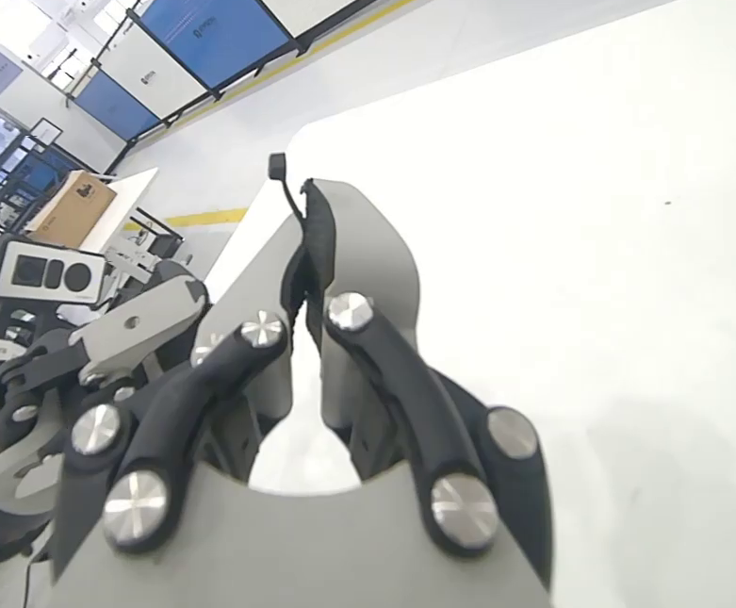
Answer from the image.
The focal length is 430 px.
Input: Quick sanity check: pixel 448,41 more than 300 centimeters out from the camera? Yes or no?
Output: No
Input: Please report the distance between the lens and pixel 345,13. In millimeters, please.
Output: Estimated at 2752 millimeters.
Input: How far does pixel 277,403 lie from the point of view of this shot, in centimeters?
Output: Pixel 277,403 sits about 9.7 centimeters away.
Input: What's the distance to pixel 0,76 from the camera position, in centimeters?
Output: Around 370.8 centimeters.
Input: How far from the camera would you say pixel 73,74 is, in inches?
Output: Estimated at 173.5 inches.
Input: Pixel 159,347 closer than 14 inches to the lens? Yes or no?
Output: Yes
